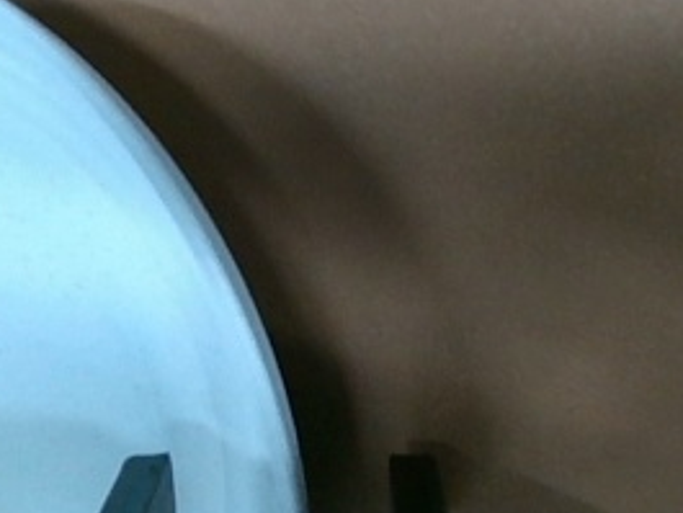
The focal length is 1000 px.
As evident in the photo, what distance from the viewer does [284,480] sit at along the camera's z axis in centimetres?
15.0

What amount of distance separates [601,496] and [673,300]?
3.3 centimetres

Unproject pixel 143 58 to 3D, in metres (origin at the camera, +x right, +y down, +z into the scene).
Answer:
(-0.035, -0.035, 0.175)

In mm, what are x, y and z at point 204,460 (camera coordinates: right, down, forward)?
(-23, 34, 173)

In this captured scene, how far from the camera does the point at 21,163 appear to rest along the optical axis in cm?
17.8

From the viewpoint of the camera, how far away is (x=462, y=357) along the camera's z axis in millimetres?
161

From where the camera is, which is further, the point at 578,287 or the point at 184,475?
the point at 184,475

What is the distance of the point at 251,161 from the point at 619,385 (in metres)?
0.07

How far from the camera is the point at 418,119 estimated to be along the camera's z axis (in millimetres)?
157

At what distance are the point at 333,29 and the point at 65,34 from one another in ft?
0.18

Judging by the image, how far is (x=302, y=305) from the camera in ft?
0.56

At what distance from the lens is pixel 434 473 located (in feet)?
0.51

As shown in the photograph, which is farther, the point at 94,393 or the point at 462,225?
the point at 94,393

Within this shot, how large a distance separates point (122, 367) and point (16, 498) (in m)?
0.04

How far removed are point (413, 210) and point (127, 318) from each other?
5.4cm

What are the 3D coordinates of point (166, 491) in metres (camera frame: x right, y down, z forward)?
(-0.027, 0.036, 0.161)

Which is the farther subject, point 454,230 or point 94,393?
point 94,393

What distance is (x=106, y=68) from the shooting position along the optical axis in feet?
0.59

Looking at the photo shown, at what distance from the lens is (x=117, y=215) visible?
17.2cm

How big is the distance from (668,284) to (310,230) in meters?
0.06

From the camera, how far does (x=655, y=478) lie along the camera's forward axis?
5.98 inches
